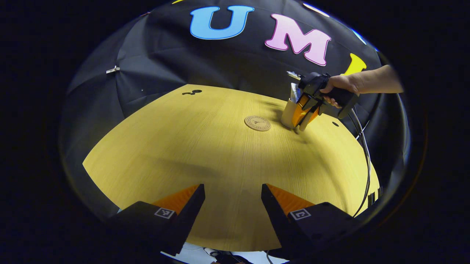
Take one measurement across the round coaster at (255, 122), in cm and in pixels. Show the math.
Physical span ≈ 9.0 cm
Edges: (244, 119), (270, 127)
Apparent span = sqrt((270 - 244)^2 + (127 - 119)^2) = 27 px
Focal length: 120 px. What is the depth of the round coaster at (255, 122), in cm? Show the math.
Distance = focal length * physical span / apparent span = 120 * 9.0 / 27 = 40.0 cm
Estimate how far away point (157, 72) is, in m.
0.490
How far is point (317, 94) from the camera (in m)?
0.247
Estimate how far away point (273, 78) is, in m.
0.546
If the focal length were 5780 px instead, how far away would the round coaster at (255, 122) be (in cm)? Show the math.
Distance = focal length * physical span / apparent span = 5780 * 9.0 / 27 = 1926.7 cm
